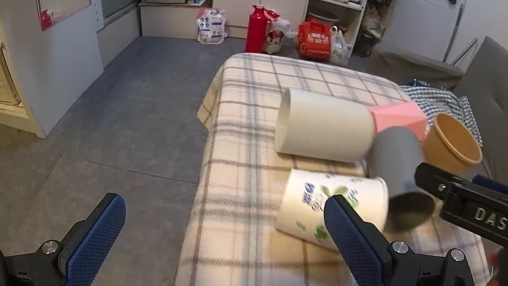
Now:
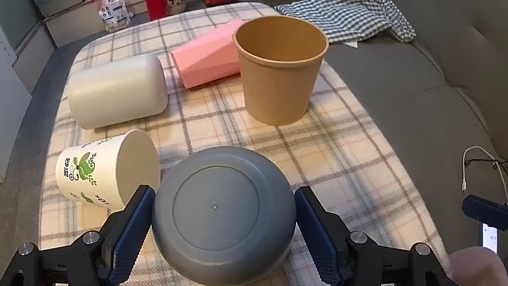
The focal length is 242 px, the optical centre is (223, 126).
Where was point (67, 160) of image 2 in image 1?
[309, 185]
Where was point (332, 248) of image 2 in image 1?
on the gripper
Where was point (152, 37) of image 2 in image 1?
[315, 79]
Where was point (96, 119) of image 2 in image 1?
[301, 146]
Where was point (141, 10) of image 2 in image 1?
[237, 34]
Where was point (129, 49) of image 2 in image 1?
[295, 81]
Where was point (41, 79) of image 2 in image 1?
[118, 59]
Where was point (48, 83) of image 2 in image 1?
[125, 66]
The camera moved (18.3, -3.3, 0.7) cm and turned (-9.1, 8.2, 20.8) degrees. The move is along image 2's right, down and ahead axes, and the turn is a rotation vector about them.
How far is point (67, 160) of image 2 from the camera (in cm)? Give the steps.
In image 1: (309, 185)
Lens distortion: too large to triangulate
Estimated depth ≈ 17.7 cm
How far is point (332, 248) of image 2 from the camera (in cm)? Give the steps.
In image 1: it moves with the camera, so can't triangulate
Estimated depth ≈ 6.9 cm
